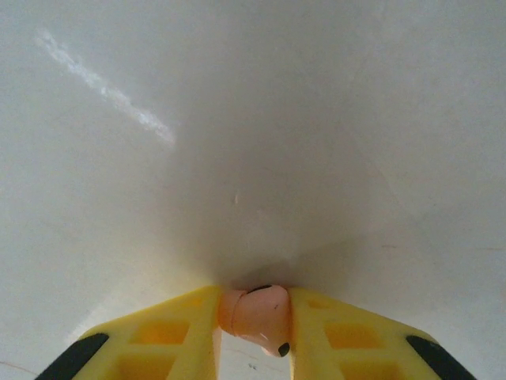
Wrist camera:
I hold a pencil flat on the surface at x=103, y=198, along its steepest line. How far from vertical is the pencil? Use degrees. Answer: 90
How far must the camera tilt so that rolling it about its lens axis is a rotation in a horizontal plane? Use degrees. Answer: 33
